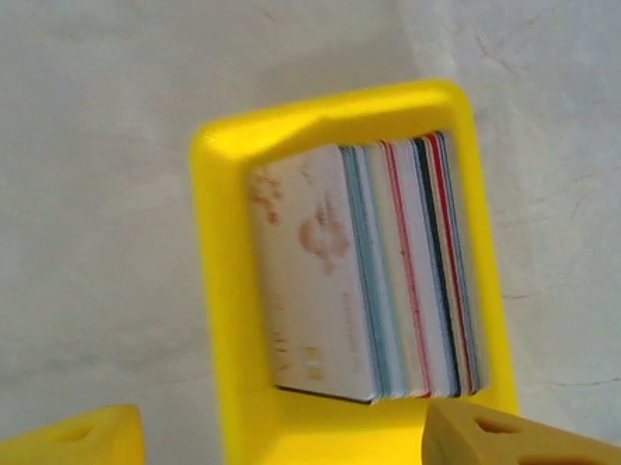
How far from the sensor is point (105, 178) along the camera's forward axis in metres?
0.239

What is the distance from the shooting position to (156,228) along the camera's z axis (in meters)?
0.234

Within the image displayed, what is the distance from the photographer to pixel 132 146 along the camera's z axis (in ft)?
0.777

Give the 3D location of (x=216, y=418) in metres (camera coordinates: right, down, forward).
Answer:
(-0.039, 0.077, 0.228)

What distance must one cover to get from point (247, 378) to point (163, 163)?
99mm

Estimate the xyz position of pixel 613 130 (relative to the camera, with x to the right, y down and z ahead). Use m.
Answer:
(0.108, -0.036, 0.203)

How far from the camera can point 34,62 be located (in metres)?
0.247

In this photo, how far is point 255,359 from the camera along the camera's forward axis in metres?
0.206

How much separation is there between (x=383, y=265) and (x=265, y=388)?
7.0 cm

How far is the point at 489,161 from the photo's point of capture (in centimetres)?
21.0

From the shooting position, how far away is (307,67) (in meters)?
0.223

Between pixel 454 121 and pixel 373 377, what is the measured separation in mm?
86

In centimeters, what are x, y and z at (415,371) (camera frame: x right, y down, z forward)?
(3.3, 4.4, 17.9)

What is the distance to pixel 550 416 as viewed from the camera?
0.673 ft

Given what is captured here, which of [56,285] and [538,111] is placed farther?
[56,285]

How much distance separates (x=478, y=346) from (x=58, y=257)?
0.596ft

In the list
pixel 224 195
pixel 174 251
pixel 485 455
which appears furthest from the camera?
pixel 174 251

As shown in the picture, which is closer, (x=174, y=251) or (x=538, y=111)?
(x=538, y=111)

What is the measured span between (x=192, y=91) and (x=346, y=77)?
66mm

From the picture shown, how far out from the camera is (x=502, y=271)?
209 millimetres

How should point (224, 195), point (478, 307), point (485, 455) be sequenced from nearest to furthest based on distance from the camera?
point (485, 455)
point (478, 307)
point (224, 195)

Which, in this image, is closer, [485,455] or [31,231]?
[485,455]
